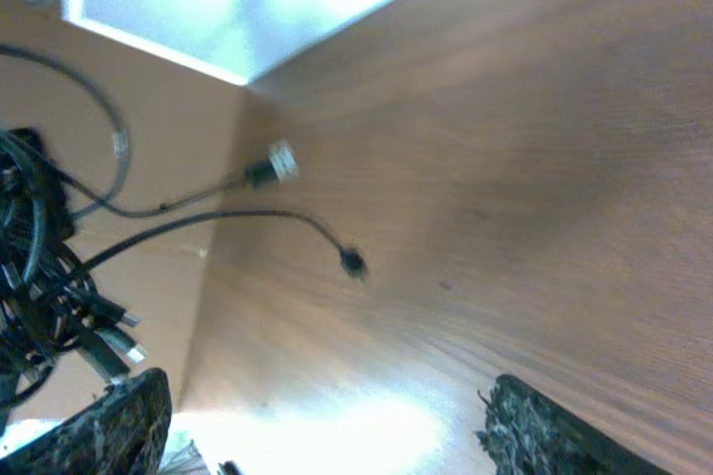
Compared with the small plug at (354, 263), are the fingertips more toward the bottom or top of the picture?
bottom

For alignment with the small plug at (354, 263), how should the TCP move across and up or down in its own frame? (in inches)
right by 0.9 in, down by 7.1 in

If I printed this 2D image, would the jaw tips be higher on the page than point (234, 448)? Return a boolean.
true

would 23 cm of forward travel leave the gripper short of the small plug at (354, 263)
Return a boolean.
true

